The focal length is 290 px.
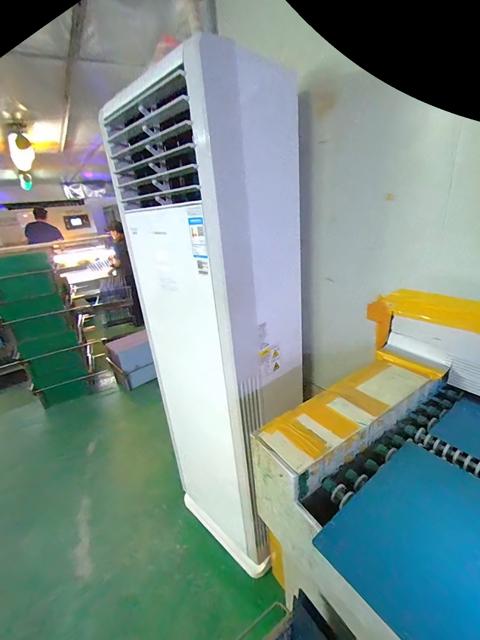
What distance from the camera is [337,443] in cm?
61.2

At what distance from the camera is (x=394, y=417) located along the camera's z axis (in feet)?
2.496

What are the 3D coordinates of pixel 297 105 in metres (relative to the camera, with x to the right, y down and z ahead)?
(0.165, -0.611, 0.828)

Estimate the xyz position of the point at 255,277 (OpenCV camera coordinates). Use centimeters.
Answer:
(4.5, -12.5, 85.2)

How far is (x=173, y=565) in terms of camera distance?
1350mm

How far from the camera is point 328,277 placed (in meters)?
1.093

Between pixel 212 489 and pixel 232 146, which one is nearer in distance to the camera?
pixel 232 146

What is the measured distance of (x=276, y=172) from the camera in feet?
2.795

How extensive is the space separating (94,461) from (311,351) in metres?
1.765

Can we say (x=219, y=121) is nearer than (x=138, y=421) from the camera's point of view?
Yes

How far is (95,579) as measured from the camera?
1297 mm

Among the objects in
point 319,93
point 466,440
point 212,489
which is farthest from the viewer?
point 212,489

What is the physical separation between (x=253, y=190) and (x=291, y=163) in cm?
19.1

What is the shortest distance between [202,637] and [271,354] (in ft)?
4.000

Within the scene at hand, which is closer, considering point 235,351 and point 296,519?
point 296,519

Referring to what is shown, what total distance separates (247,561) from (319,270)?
1.314 meters

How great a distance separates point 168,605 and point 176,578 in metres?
0.090

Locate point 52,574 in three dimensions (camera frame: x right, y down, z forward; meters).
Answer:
(-0.868, 1.180, 1.345)

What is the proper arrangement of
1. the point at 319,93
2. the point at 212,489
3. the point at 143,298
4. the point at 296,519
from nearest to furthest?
1. the point at 296,519
2. the point at 319,93
3. the point at 143,298
4. the point at 212,489

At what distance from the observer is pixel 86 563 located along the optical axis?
1380 mm

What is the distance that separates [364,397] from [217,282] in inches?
19.52

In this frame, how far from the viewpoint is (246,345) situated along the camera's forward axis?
93.2 centimetres

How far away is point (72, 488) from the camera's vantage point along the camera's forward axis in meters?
1.878
